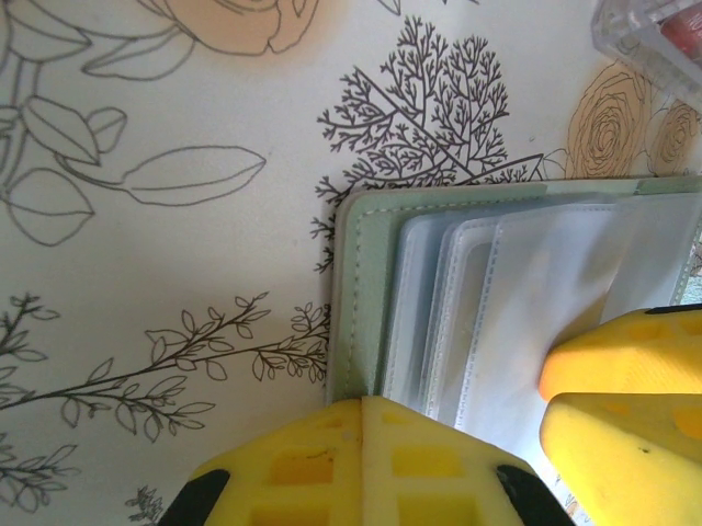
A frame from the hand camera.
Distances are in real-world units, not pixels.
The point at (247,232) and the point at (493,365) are 7.2 centimeters apart.
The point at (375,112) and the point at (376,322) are 4.1 centimeters apart.
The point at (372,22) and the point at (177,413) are 7.4 centimeters apart.
